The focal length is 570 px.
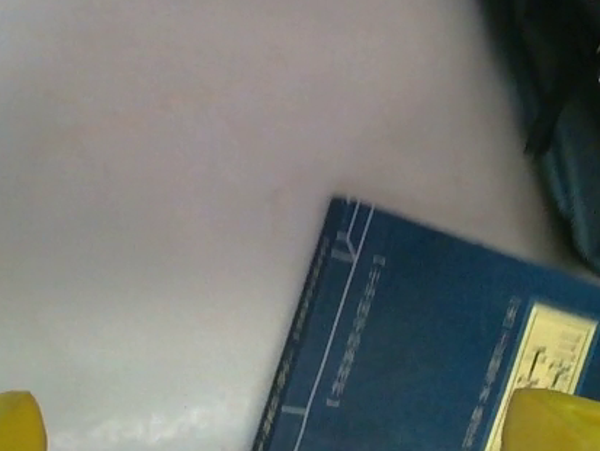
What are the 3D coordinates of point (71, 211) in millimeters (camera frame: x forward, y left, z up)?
(142, 58, 4)

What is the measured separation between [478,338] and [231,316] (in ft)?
0.292

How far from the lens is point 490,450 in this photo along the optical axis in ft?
0.694

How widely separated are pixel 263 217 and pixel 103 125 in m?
0.053

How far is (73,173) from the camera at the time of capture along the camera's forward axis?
0.461ft

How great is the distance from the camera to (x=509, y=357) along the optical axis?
0.209m

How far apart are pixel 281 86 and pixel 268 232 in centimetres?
4.3

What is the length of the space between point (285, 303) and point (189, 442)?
5.0 cm

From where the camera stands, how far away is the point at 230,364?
172 mm

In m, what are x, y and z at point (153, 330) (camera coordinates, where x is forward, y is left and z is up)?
(0.158, 0.041, -0.029)

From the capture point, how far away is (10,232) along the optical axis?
13.5cm

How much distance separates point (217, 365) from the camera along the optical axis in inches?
6.67

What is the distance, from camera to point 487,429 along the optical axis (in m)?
0.210

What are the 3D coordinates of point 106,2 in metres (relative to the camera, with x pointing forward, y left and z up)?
(0.138, 0.048, 0.056)

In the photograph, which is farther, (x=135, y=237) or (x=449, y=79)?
(x=449, y=79)

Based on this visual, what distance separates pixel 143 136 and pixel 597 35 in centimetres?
14.0

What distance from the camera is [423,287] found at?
190 mm

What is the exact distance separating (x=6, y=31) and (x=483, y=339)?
174 millimetres

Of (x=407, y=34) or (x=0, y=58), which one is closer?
(x=0, y=58)

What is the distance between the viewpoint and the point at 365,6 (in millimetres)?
175

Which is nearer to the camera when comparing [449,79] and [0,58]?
[0,58]
